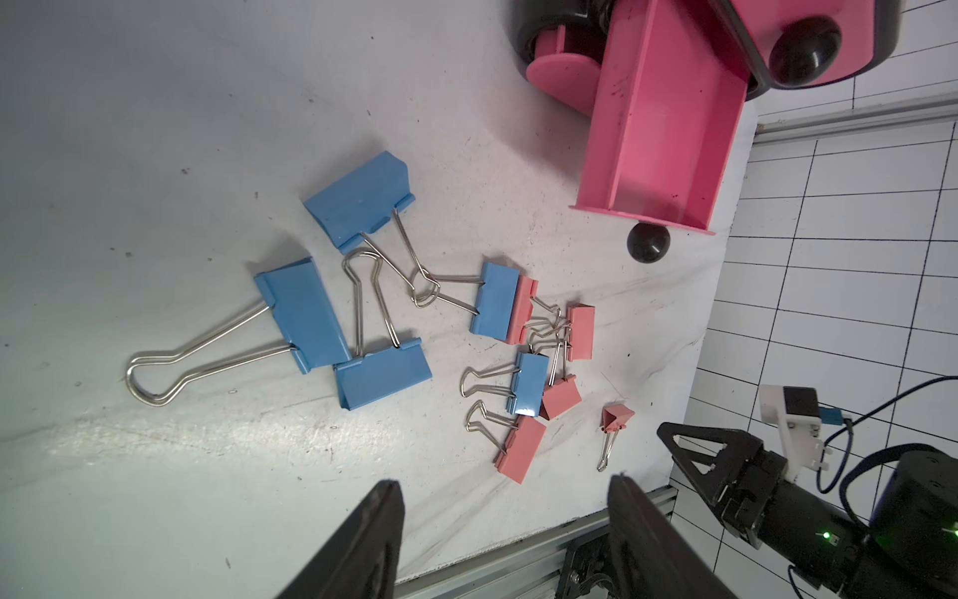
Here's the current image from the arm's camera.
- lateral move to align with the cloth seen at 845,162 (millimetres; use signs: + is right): No cloth visible.
